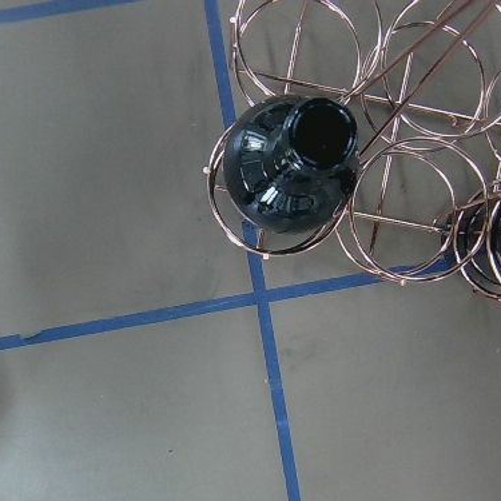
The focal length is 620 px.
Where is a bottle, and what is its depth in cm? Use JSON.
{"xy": [289, 160], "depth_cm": 23.4}
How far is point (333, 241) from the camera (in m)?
0.485
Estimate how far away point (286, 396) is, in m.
0.497
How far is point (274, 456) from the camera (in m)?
0.503
